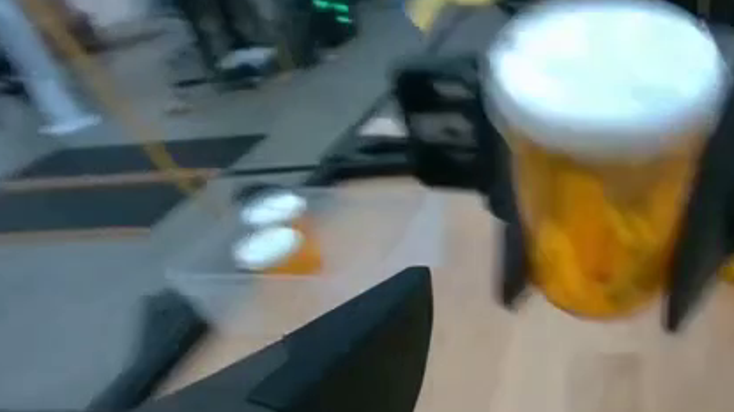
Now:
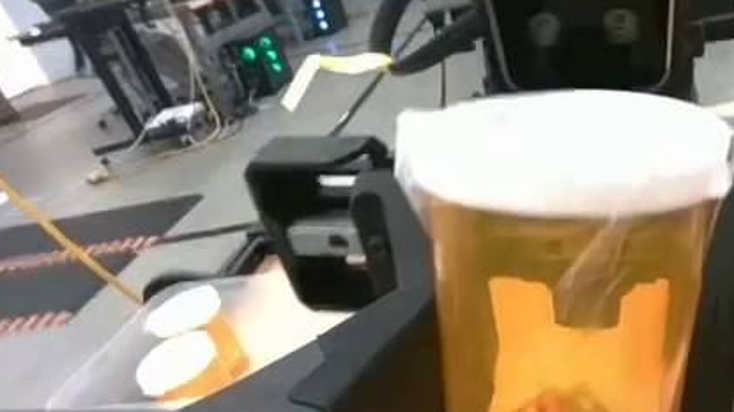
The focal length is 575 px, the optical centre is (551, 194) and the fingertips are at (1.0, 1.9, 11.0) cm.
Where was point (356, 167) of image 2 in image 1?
[467, 76]
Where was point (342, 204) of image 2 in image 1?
[453, 104]
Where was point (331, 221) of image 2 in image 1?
[445, 117]
